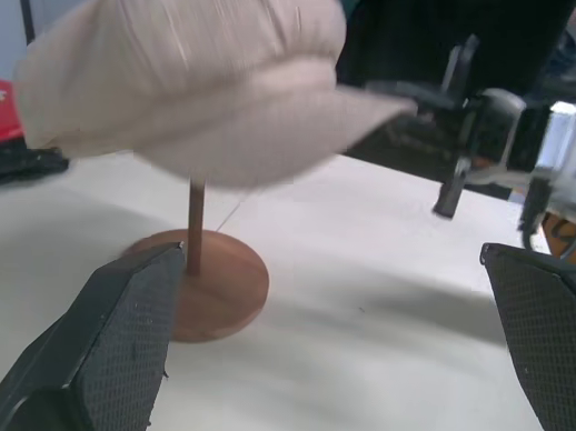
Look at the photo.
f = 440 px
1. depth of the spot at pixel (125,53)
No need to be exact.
20 cm
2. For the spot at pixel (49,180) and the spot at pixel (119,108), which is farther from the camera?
the spot at pixel (49,180)
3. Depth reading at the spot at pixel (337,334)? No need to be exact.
36 cm
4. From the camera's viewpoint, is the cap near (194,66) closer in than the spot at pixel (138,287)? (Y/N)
N
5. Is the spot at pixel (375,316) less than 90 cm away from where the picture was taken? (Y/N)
Y
